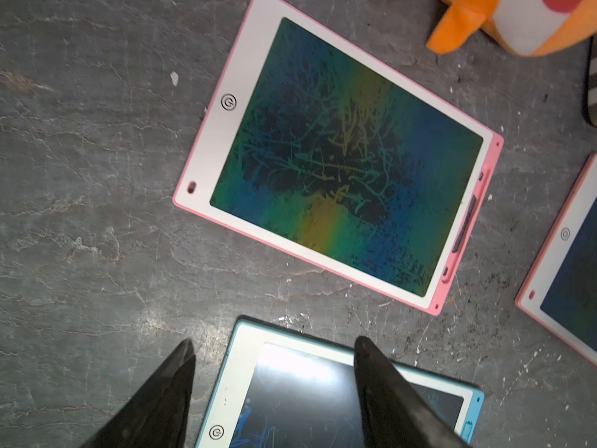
| in-plane offset from the gripper's centerline to the round button at pixel (217, 430) | Left 52 millimetres, down 175 millimetres |
| the round button at pixel (217, 430) observed depth | 226 millimetres |
